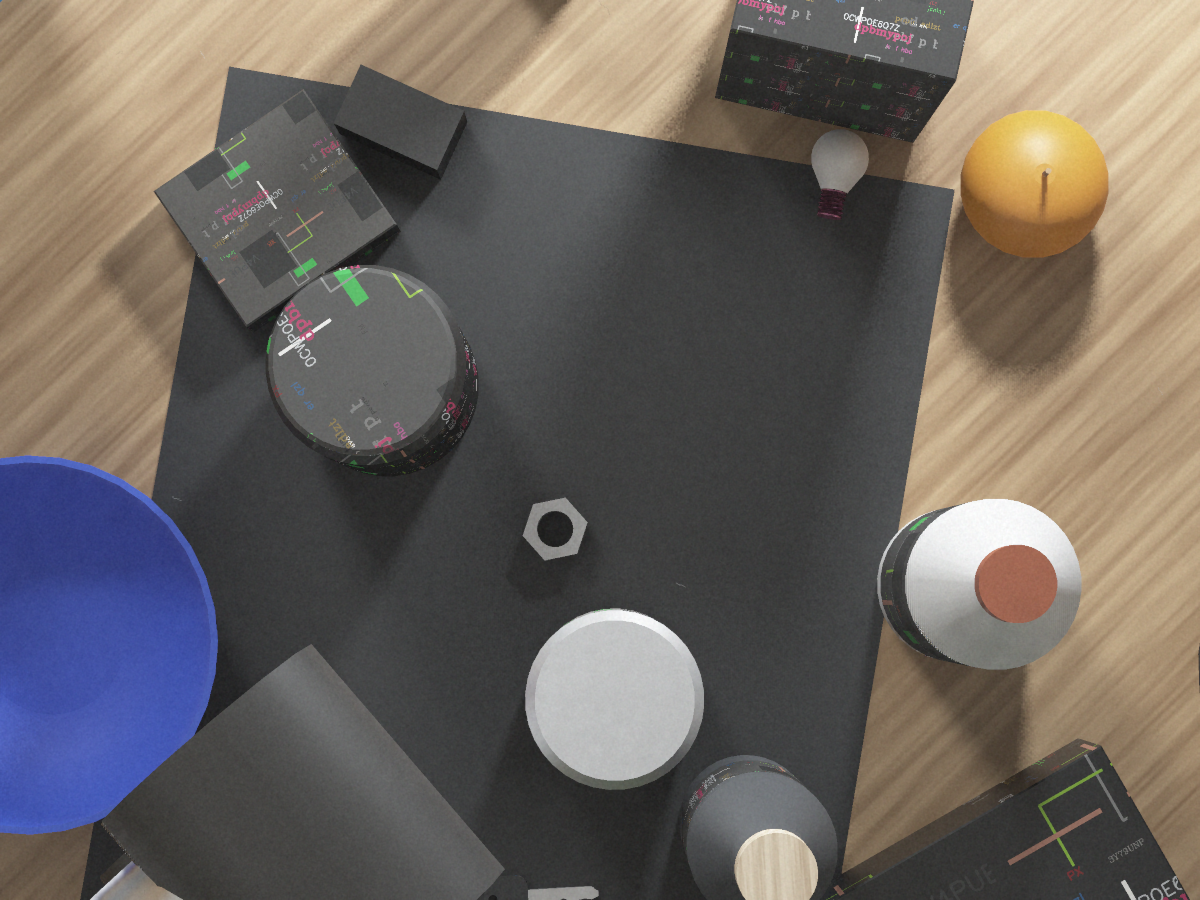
As seen in the photo, which lies farther from the camera: the bulb near (838,168) or the bottle near (980,584)? Tell me briefly. The bulb, I'd say.
What distance is there between the bulb near (838,168) and the bottle near (980,584) (cm)? Tell me briefly. Just about 26 centimetres.
Please compute the straight-line distance between the point at (415,710) and the can near (614,699). I need it in cm. Tell me briefly. About 14 centimetres, straight-line.
Estimate depth: the point at (1070,212). I need it in cm. Tell me briefly. Somewhere near 122 centimetres.
